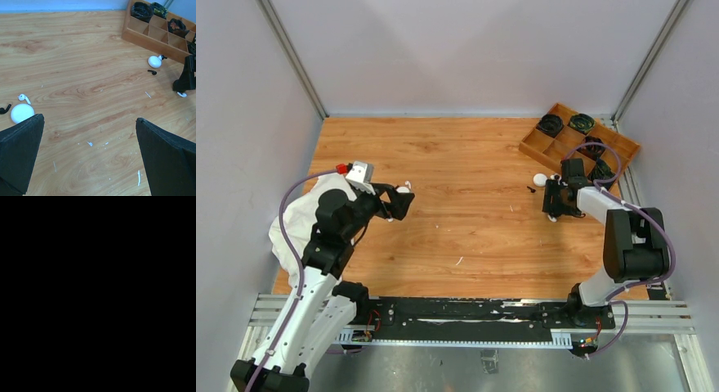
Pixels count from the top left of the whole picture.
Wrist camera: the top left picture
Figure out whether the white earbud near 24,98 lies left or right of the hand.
Left.

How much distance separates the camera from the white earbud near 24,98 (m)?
0.38 metres.

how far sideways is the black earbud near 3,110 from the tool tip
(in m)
Left: 0.19 metres.

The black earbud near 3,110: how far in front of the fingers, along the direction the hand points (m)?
0.12 metres.

